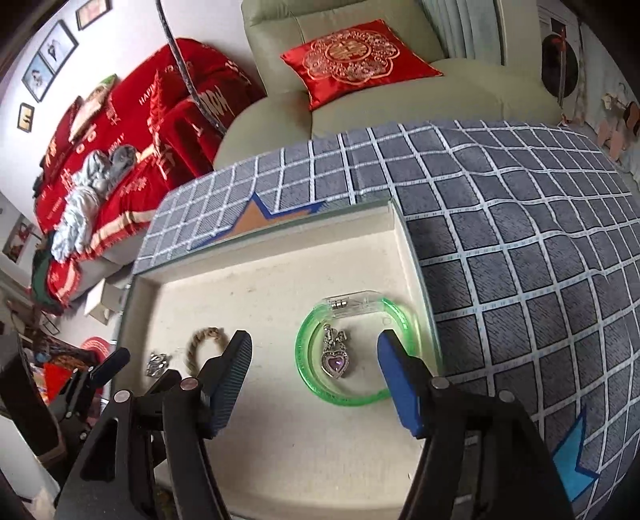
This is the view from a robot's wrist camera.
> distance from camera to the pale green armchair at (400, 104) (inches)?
17.4 inches
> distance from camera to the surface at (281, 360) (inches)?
6.5 inches
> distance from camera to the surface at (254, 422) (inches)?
5.8 inches
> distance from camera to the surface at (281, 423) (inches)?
5.6 inches
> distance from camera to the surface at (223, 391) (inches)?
3.0 inches
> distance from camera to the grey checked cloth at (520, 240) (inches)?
5.6 inches
